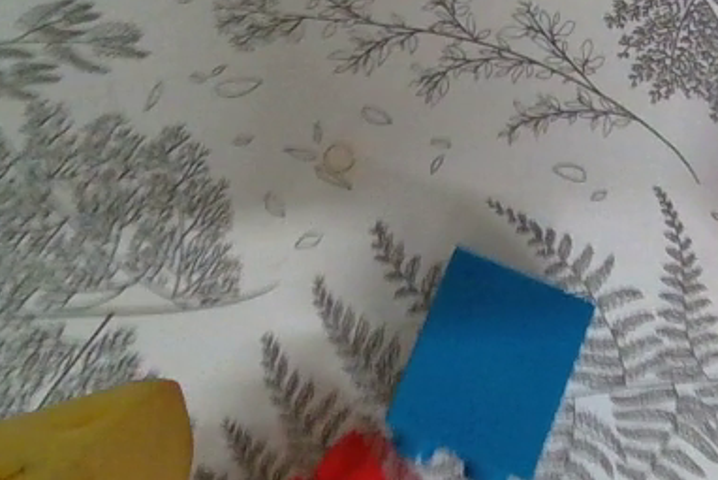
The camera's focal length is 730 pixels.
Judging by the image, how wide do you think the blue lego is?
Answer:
Roughly 3.1 centimeters.
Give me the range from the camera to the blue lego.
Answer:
Roughly 14.7 centimeters.
